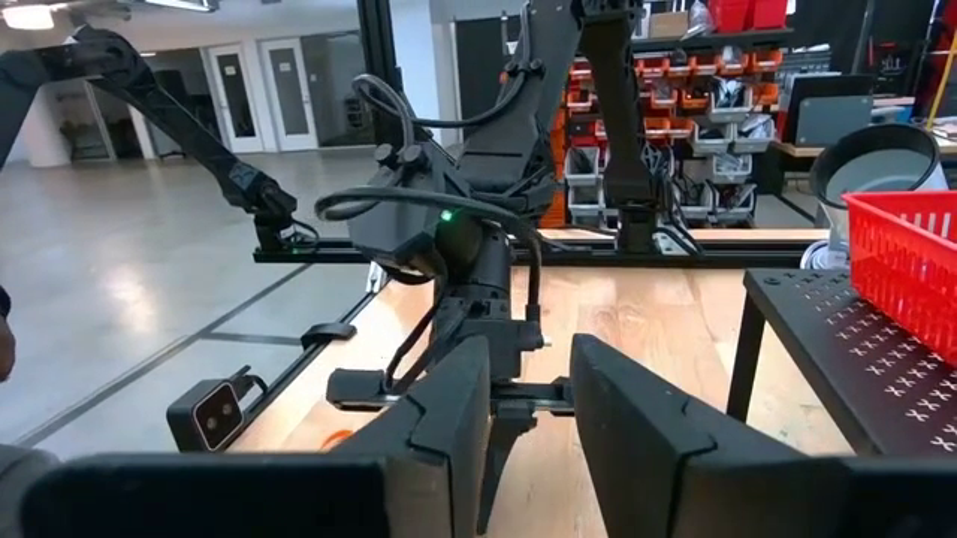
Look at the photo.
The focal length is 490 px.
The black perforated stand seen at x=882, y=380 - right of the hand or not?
Yes
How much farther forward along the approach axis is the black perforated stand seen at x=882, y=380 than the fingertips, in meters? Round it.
Approx. 0.09 meters.
